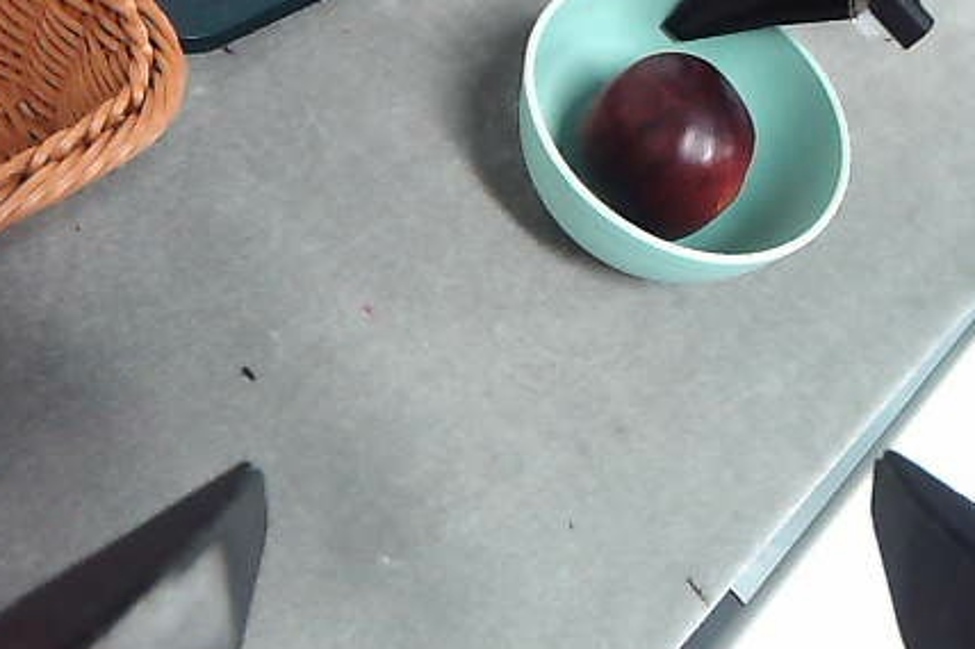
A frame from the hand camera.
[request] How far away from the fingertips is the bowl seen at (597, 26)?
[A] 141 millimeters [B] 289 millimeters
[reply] [B]
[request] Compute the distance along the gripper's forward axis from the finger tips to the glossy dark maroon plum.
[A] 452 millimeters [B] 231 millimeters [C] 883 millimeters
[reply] [B]
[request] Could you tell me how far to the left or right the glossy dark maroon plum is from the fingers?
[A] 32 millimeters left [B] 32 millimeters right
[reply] [B]
